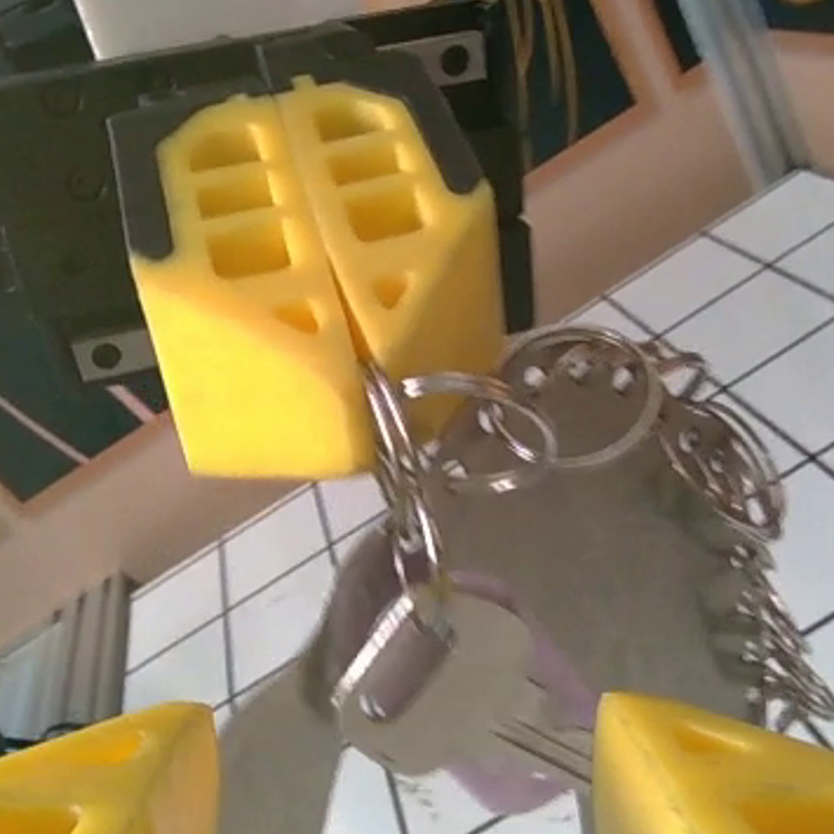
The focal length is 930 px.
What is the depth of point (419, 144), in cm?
13.7
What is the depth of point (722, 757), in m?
0.075
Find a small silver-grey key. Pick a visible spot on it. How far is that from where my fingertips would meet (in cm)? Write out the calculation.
Where the fingertips would meet: at (405, 746), depth ≈ 9.3 cm
Small silver-grey key: at (419, 722), depth ≈ 11.1 cm
Ahead = object depth − fingertip depth = 11.1 − 9.3 = 1.8 cm
Right of the fingertips ≈ 0.2 cm
Down from the fingertips ≈ 0.4 cm
Straight-line distance = √(ahead² + right² + down²) = √(1.8² + 0.2² + 0.4²) = 1.9 cm
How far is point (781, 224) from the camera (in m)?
0.741
